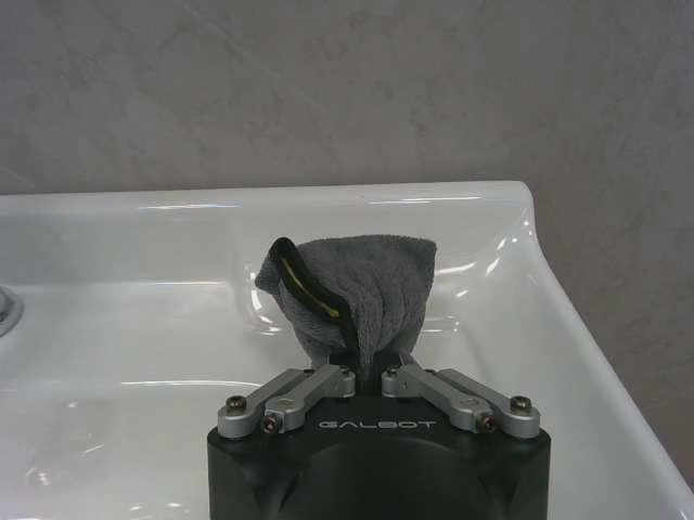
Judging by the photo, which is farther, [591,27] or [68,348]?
[68,348]

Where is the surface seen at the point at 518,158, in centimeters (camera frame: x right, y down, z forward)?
(13.4, -7.9, 31.5)

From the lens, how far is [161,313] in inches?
12.19

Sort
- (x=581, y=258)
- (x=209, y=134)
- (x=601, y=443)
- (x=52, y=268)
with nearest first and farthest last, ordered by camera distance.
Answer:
1. (x=601, y=443)
2. (x=209, y=134)
3. (x=52, y=268)
4. (x=581, y=258)

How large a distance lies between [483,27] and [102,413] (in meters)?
0.34

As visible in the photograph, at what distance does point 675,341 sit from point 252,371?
1.603ft

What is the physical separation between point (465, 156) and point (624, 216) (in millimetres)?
163

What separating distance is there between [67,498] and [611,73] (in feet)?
1.40

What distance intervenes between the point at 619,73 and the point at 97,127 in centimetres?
35.4

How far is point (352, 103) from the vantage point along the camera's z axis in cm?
28.0

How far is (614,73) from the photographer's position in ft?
0.91

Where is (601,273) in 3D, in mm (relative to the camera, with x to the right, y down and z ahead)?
(250, 10, 401)

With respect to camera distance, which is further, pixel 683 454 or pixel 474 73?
pixel 683 454

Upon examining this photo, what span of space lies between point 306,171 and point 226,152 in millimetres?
59

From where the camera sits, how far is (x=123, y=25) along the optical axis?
24.1 cm

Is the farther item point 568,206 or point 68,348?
point 568,206

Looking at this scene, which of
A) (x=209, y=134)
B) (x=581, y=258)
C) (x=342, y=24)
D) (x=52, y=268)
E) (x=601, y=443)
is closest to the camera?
(x=601, y=443)

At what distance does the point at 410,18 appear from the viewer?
24.9cm

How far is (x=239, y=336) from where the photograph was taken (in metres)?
0.30

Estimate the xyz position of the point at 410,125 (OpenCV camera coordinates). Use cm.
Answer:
(4.8, -9.7, 29.3)

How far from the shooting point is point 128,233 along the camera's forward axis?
11.97 inches

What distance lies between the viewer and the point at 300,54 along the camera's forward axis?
0.26 m

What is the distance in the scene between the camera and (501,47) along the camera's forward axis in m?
0.26
